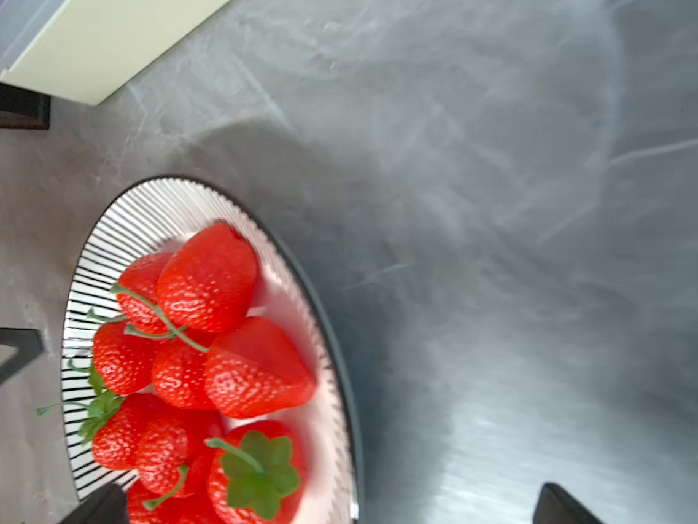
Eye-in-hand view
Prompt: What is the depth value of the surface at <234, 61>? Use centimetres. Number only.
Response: 21.0

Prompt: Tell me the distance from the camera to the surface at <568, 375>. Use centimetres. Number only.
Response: 13.0

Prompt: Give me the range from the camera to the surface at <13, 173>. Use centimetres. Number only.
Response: 37.9

